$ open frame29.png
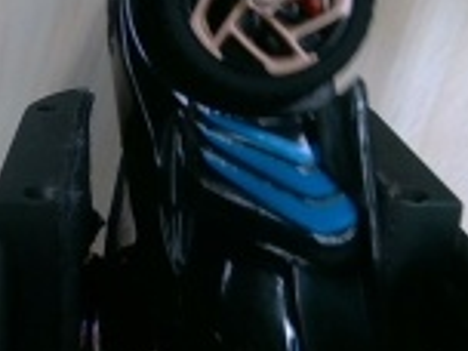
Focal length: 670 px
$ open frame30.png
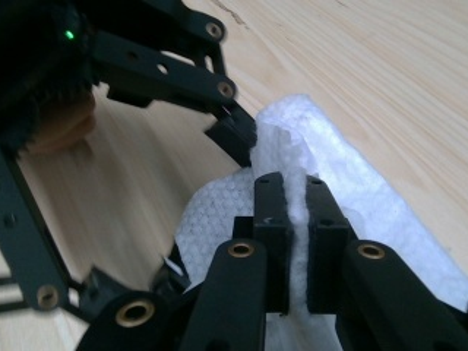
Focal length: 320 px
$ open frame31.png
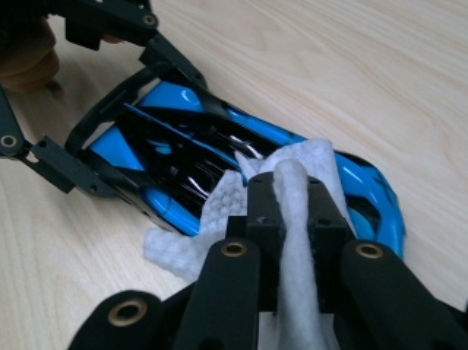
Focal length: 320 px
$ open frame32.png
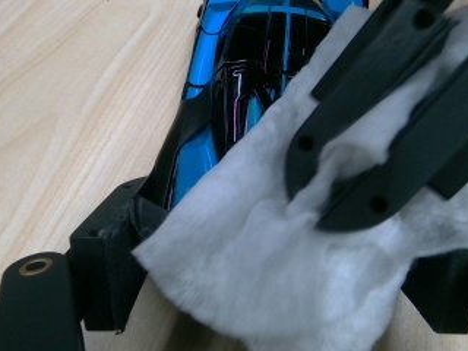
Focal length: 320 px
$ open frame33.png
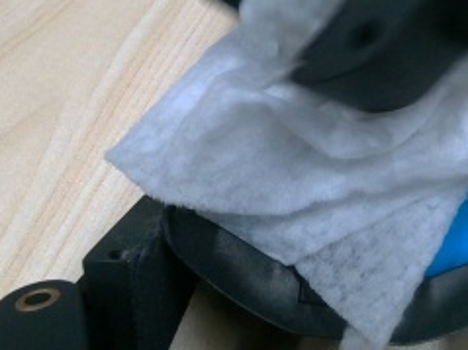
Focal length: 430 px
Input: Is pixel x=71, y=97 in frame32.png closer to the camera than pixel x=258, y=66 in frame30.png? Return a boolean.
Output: True
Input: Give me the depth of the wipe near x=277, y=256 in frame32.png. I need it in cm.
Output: 5.6 cm
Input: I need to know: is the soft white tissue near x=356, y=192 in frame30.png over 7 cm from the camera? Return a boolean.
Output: True
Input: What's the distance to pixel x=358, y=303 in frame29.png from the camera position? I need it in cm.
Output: 7.7 cm
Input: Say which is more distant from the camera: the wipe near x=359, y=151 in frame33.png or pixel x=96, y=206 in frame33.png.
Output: Pixel x=96, y=206 in frame33.png
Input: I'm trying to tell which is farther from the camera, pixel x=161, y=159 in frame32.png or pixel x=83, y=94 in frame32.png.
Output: Pixel x=83, y=94 in frame32.png
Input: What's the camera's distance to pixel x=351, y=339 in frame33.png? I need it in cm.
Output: 6.0 cm
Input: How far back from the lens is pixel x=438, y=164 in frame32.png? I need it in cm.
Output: 4.5 cm
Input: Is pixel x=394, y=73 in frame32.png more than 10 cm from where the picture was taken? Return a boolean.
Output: False
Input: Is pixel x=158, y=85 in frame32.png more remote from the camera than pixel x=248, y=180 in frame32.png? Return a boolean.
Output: True
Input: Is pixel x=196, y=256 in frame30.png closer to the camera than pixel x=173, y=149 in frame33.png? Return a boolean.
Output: False
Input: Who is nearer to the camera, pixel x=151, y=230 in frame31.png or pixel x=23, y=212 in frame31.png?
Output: Pixel x=151, y=230 in frame31.png
